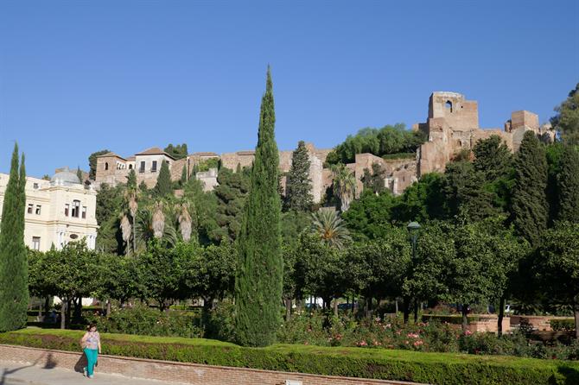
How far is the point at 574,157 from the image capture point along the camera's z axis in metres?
52.1

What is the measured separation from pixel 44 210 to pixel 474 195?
3632 cm

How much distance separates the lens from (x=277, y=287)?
54.9ft

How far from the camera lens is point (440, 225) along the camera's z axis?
32.3 metres

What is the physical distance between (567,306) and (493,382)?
41.4 feet

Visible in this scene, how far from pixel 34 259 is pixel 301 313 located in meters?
12.7

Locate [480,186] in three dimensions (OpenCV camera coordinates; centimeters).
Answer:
(1732, -59, 5809)

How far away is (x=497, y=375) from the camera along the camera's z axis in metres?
12.8

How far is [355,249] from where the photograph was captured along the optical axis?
29266mm

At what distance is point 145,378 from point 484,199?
45033mm

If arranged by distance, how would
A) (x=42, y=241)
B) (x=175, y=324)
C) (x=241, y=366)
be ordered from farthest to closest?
(x=42, y=241)
(x=175, y=324)
(x=241, y=366)

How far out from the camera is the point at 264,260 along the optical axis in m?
16.7

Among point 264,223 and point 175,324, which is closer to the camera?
point 264,223

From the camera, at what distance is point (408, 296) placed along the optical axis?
85.5 feet

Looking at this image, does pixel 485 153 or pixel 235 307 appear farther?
pixel 485 153

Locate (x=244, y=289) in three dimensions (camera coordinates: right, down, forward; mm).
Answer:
(-1173, 2513, 16594)

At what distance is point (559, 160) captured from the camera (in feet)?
177

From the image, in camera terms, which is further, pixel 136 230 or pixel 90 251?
pixel 136 230

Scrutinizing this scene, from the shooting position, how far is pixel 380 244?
29.9 metres

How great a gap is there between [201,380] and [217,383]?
1.59 ft

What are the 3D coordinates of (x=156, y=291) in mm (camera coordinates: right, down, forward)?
(-5853, 4366, 28328)

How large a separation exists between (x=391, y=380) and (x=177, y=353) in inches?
235

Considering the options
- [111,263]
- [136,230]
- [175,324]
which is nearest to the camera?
[175,324]
